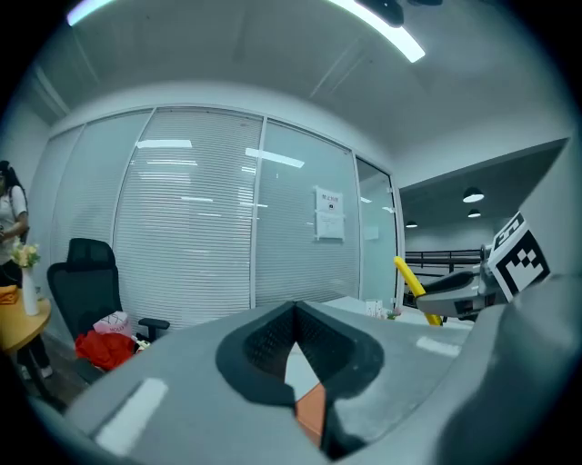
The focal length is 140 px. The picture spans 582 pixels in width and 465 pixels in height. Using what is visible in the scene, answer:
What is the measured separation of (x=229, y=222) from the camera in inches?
34.80

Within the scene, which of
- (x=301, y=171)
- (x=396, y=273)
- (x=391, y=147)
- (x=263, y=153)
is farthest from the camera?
(x=391, y=147)

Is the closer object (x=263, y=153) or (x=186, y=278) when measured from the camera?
(x=186, y=278)

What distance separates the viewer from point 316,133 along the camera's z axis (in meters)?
1.207

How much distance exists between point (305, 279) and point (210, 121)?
1.549 metres

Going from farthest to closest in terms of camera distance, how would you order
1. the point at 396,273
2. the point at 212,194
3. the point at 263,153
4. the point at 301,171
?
the point at 396,273 > the point at 301,171 > the point at 263,153 > the point at 212,194

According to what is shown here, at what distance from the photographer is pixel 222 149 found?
889 millimetres

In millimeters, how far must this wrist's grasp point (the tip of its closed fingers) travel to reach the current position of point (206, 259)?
906

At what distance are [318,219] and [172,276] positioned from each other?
1170 millimetres

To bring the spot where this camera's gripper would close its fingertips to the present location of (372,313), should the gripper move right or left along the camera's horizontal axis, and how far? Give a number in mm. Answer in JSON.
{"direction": "right", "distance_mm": 385}

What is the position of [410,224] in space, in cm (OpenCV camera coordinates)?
(405.6, -34.4, 386.1)

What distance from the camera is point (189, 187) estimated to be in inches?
31.07

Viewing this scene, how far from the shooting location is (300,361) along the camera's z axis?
14.85 inches

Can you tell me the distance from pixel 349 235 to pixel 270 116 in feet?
4.488

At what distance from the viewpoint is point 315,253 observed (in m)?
1.117

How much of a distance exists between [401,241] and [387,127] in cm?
199.8

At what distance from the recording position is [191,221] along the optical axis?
30.90 inches

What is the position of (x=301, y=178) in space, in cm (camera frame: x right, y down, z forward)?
(7.7, -48.6, 112.9)

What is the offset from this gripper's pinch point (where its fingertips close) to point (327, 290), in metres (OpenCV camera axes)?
(0.302, 0.435, 1.027)

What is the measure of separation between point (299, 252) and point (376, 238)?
104.9cm

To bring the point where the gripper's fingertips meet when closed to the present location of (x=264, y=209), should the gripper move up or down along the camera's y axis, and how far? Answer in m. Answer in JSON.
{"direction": "up", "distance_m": 0.241}

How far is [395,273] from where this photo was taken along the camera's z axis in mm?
1619

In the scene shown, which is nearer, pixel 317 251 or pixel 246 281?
pixel 246 281

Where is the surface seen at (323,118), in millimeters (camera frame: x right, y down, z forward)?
(361, -1367, 1306)

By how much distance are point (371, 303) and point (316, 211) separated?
80.8cm

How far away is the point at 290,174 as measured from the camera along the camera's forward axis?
3.583 feet

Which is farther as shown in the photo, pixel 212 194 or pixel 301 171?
pixel 301 171
